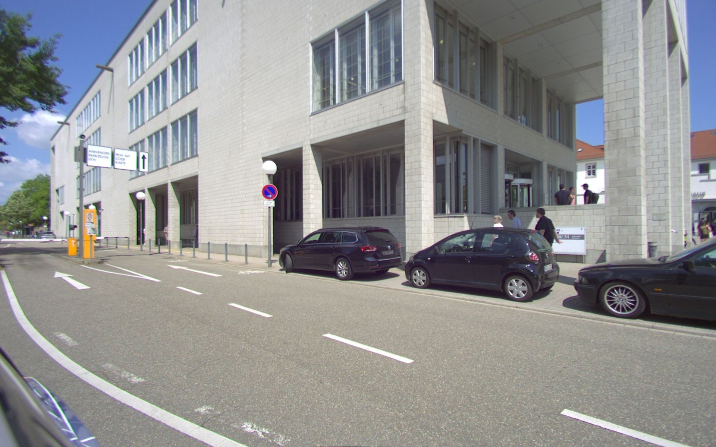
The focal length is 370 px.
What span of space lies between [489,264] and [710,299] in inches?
134

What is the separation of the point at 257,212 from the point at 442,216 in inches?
361

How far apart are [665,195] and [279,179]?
42554 millimetres

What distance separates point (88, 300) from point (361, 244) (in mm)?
6504

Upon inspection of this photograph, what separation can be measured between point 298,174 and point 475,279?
50.7 feet

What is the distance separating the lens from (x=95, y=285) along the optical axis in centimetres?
1000

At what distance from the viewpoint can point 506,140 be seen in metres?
15.9

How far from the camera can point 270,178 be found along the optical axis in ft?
60.4

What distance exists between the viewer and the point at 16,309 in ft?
23.4

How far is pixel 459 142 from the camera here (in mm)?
14137

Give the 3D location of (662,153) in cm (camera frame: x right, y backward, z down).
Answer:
(5044, -6053, -1086)

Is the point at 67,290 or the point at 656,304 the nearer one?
the point at 656,304

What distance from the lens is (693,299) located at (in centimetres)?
549

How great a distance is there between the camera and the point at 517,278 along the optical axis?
7.47m

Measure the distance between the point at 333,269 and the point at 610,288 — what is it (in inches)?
267

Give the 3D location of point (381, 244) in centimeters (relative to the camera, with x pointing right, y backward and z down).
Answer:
(80, -1030, 59)

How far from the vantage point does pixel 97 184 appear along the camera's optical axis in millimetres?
43789

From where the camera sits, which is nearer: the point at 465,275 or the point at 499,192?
the point at 465,275

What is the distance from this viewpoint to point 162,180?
92.2 ft

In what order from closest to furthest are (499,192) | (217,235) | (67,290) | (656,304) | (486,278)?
(656,304) → (486,278) → (67,290) → (499,192) → (217,235)

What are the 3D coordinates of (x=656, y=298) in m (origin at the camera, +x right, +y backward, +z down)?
(4.76, -5.82, 1.15)

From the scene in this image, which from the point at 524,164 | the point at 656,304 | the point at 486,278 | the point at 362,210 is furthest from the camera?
the point at 524,164

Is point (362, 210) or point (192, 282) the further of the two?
point (362, 210)
